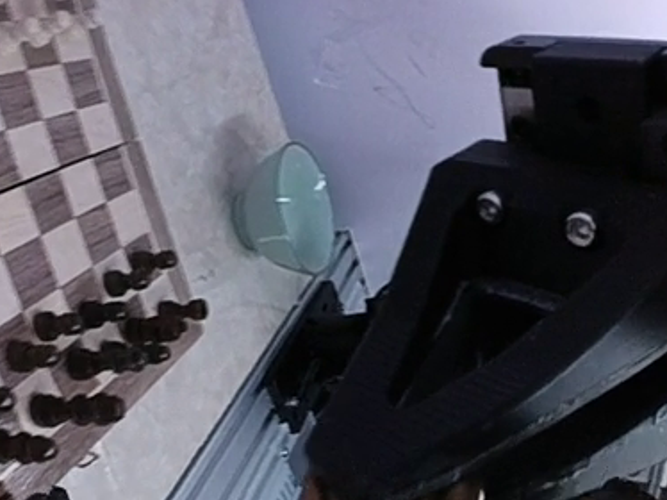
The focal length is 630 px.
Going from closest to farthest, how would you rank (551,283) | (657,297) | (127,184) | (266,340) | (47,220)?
(657,297) → (551,283) → (47,220) → (127,184) → (266,340)

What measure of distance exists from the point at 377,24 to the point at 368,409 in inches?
26.37

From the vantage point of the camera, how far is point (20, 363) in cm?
27.4

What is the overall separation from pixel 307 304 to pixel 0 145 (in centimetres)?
42.2

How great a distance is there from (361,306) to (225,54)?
0.38 m

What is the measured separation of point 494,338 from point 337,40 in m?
0.65

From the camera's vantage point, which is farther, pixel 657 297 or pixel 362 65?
pixel 362 65

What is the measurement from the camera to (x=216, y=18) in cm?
58.5

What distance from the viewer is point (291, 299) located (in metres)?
0.64

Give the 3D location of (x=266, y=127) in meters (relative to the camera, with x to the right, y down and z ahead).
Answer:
(-0.071, -0.129, 0.657)

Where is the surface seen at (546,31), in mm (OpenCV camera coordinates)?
(241, -243, 652)

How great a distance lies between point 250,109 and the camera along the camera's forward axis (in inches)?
24.72

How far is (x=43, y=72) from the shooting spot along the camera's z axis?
12.72 inches

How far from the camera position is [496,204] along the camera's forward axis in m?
0.12

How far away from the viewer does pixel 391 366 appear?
0.328 ft

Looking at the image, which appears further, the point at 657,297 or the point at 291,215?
the point at 291,215

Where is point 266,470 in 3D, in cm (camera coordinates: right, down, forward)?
(-5.7, 19.2, 52.4)

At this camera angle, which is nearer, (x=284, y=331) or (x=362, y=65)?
(x=284, y=331)

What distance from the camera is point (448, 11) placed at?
0.67 metres

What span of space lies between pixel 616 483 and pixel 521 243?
4.9 cm

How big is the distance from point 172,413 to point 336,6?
50.0 cm

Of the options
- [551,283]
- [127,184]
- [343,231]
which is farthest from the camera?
[343,231]

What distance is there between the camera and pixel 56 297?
1.019 ft
